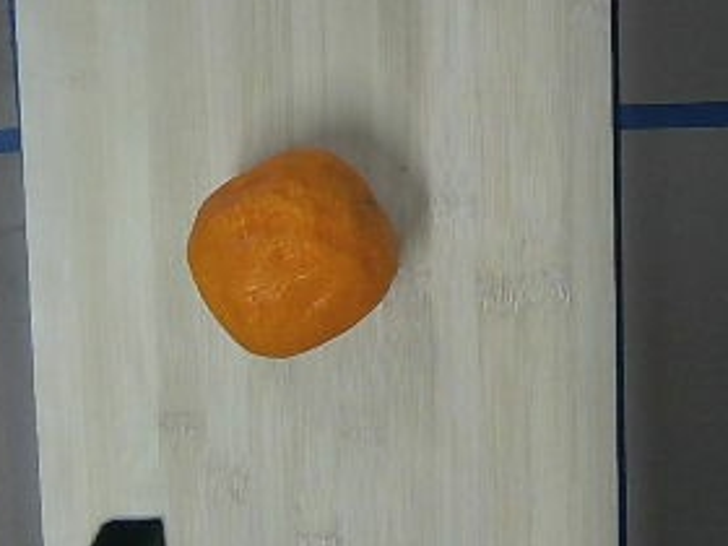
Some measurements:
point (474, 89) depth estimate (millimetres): 475
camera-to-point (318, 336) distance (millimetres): 442
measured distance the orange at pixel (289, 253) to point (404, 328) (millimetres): 88
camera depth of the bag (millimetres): bag not visible
